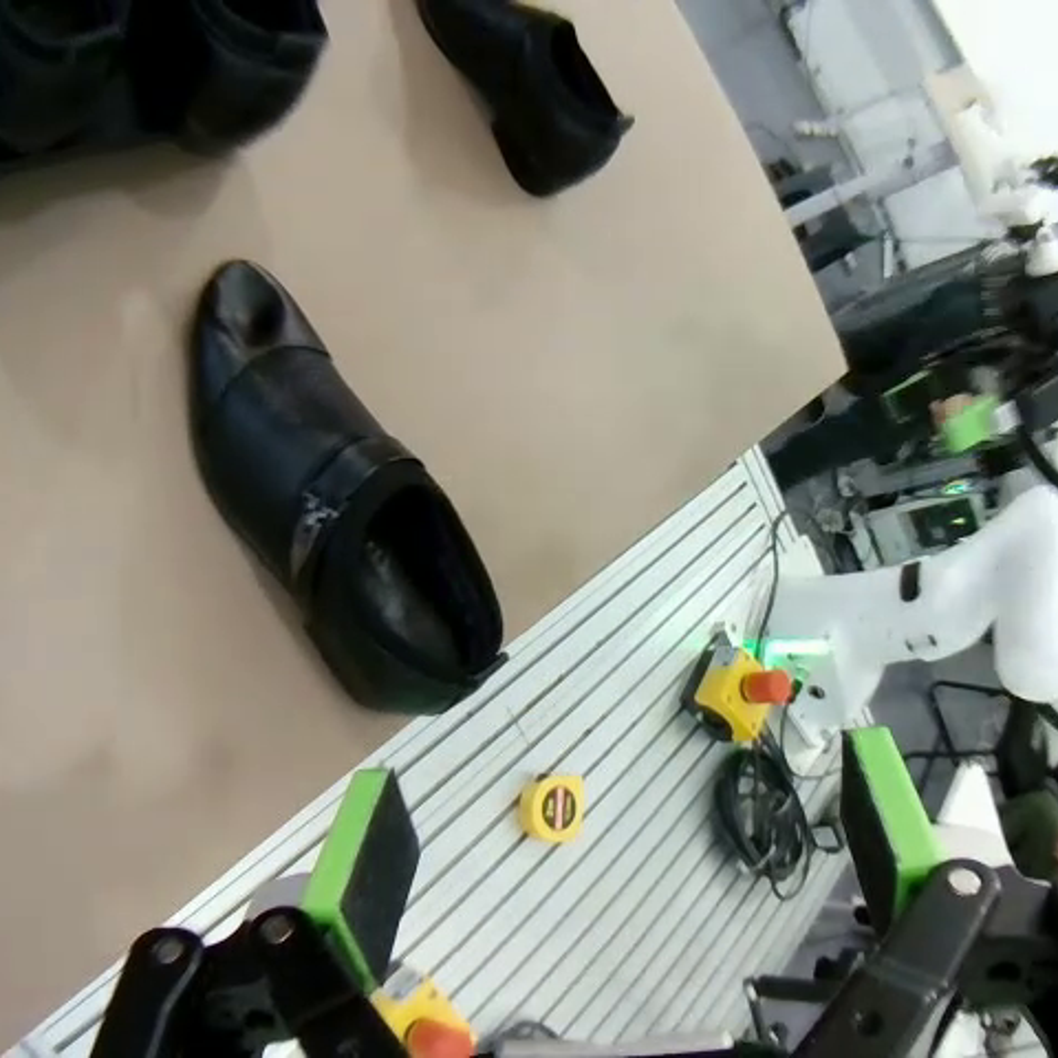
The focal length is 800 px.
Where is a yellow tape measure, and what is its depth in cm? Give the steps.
Position in the image: (549, 810)
Edge pixels: (549, 774), (549, 843)
Apparent size = 843 - 774 = 69 px
Actual size: about 6.1 cm
Distance from the camera = focal length * actual size / apparent size = 800 * 6.1 / 69 = 70.7 cm
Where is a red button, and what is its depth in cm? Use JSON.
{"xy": [776, 686], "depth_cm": 80.5}
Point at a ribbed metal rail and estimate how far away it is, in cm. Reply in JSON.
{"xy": [633, 728], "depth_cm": 79.1}
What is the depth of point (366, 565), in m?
0.382
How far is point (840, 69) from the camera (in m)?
3.461
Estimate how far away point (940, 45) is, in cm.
307.6
